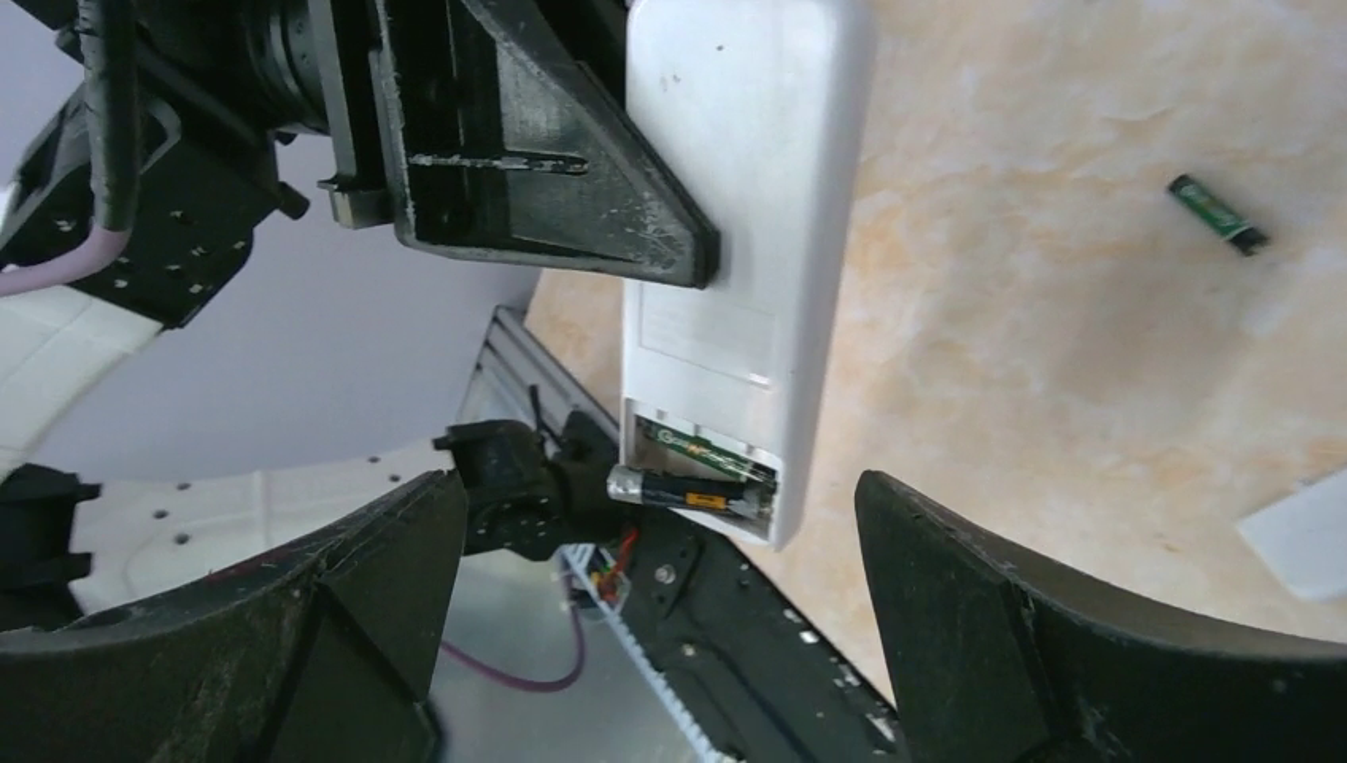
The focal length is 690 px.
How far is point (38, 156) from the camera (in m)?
0.243
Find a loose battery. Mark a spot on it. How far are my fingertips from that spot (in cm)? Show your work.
Where the fingertips would meet: pixel (655, 481), depth ≈ 14.9 cm
Loose battery: pixel (1217, 215), depth ≈ 27.3 cm
Ahead = object depth - fingertip depth = 27.3 - 14.9 = 12.4 cm
Right of the fingertips ≈ 22.3 cm
Down from the fingertips ≈ -8.9 cm
Distance = √(ahead² + right² + down²) = √(12.4² + 22.3² + (-8.9)²) = 27.0 cm
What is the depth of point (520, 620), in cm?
64.9
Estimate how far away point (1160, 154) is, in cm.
29.8
